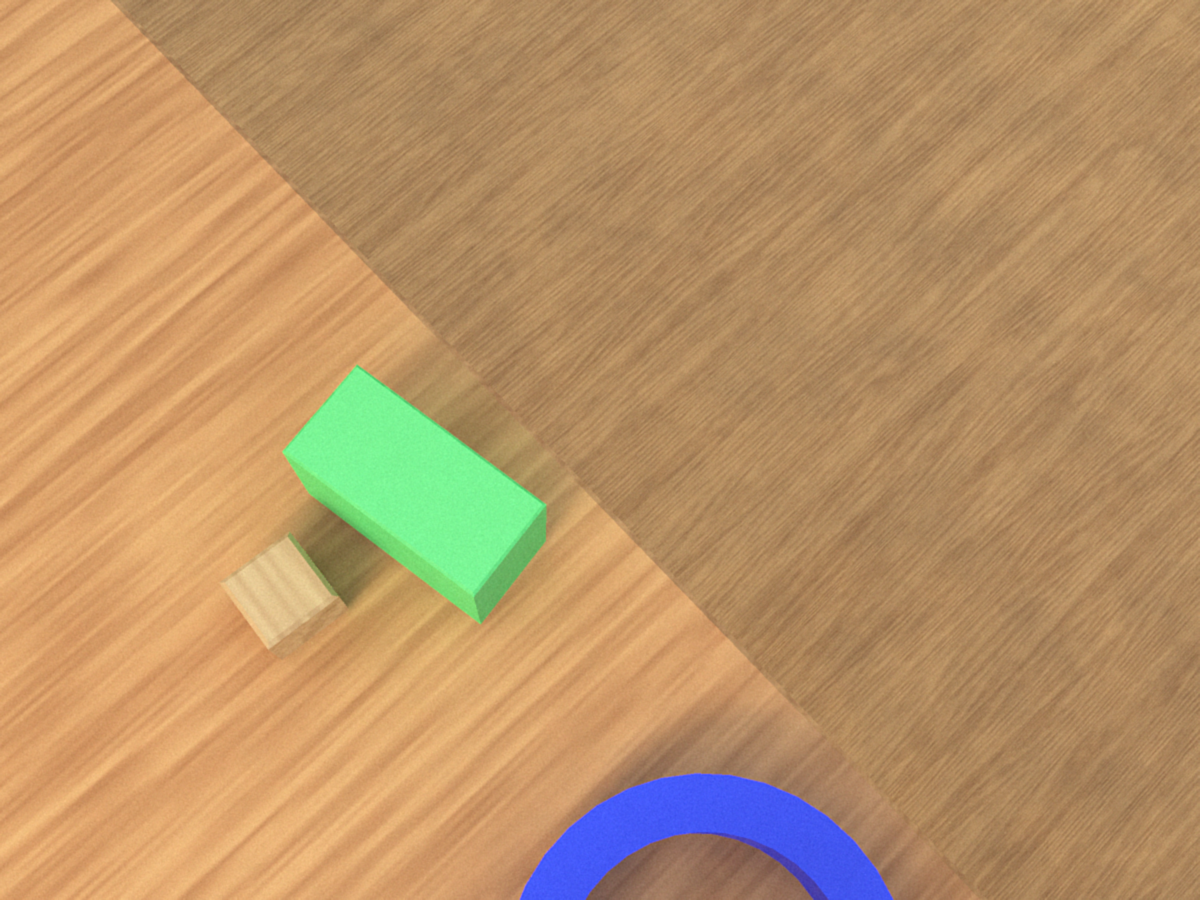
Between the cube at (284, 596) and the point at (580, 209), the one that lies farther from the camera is the point at (580, 209).
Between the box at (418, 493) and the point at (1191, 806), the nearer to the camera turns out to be the box at (418, 493).
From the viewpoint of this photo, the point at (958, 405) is 109.3 cm away.
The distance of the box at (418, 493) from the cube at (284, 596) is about 4.9 cm.
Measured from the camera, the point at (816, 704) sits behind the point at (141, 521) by 61.9 cm.
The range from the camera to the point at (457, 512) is 36.1 cm.
